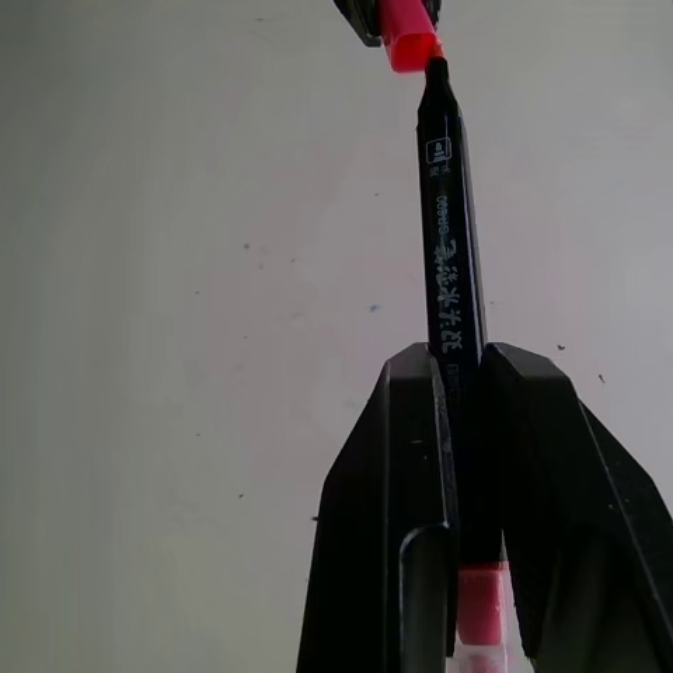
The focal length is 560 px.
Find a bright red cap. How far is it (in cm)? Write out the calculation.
Location: (408, 34)
Edge pixels: (383, 41), (432, 25)
Size in pixels = sqrt((432 - 383)**2 + (41 - 25)**2) = 52 px
Physical size ~ 1.1 cm
Depth = focal length * physical size / size in pixels = 560 * 1.1 / 52 = 11.8 cm
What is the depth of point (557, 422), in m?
0.07
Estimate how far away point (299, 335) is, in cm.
20.8
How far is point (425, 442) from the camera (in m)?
0.07
